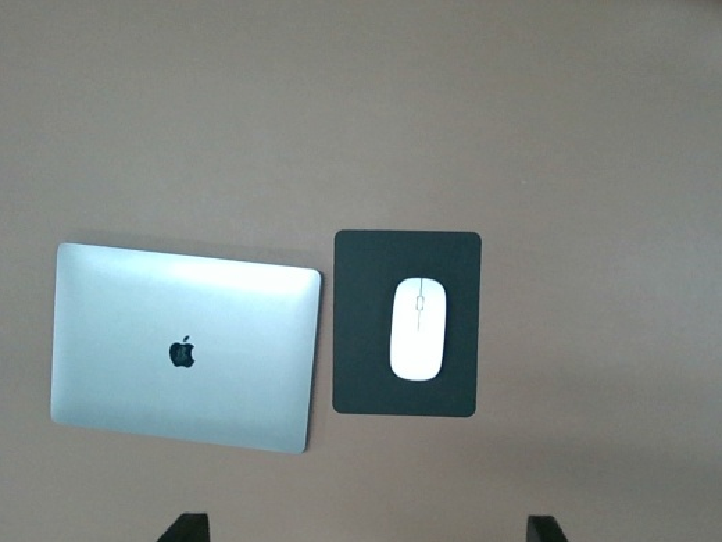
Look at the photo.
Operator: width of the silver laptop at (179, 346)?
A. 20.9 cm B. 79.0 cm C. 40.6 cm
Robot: A
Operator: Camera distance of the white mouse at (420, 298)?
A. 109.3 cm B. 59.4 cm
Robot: B
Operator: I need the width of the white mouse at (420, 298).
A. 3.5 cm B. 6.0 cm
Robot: B
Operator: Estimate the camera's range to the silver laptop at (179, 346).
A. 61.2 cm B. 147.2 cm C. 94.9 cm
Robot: A
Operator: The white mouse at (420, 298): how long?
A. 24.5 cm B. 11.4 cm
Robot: B
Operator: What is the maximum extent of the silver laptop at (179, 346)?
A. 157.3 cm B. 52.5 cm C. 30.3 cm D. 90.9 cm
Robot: C
